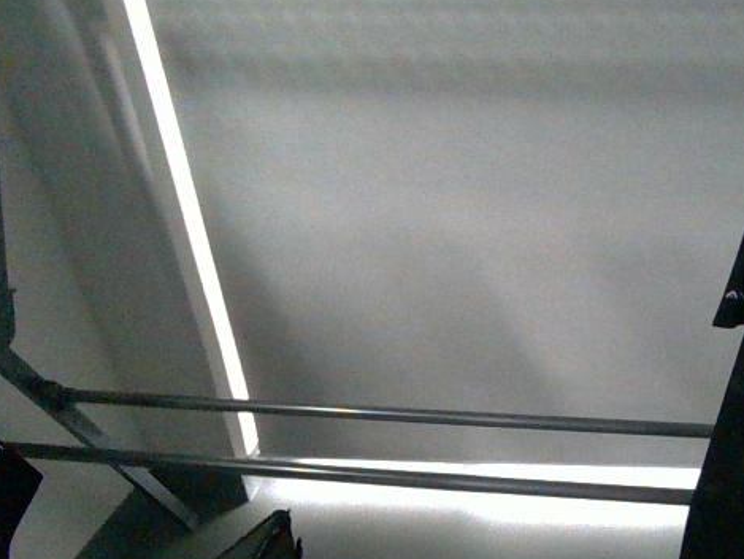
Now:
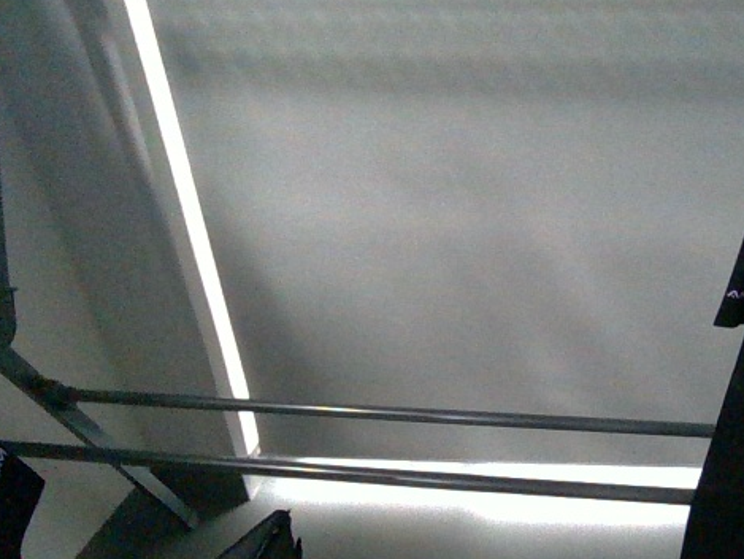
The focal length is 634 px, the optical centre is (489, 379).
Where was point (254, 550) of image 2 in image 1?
on the gripper
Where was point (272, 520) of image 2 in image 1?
on the gripper
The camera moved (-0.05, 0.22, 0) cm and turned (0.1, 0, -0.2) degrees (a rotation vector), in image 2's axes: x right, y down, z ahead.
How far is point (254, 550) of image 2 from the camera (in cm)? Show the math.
In image 1: it moves with the camera, so can't triangulate
Depth ≈ 8.8 cm
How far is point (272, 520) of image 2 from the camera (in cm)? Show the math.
In image 1: it moves with the camera, so can't triangulate
Depth ≈ 9.5 cm
